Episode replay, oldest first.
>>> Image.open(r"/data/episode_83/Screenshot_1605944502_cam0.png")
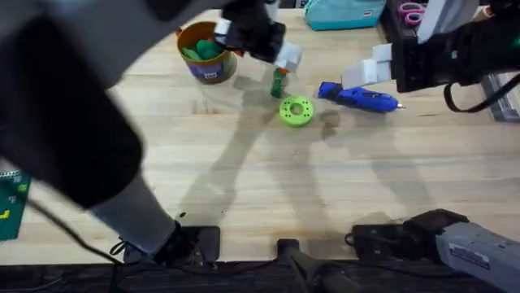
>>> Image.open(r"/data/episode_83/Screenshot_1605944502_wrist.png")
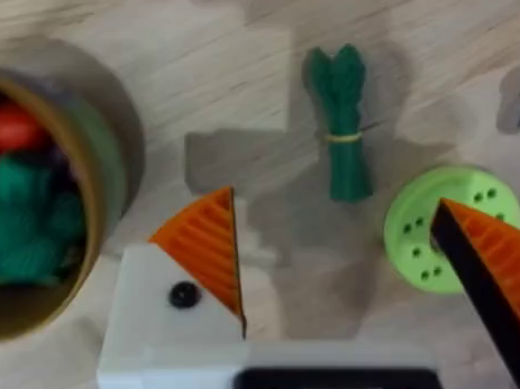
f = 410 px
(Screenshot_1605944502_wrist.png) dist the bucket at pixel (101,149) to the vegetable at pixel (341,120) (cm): 14.1
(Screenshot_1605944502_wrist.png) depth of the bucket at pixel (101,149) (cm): 20.9
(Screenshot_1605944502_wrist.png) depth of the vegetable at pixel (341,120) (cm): 25.3
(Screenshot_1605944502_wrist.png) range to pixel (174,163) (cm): 28.0
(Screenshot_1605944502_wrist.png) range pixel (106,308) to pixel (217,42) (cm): 21.3
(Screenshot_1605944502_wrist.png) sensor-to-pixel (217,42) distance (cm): 26.0
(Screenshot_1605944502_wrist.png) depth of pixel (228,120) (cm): 27.3
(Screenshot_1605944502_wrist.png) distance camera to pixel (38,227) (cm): 19.4
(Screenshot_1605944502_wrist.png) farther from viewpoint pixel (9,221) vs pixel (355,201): pixel (355,201)
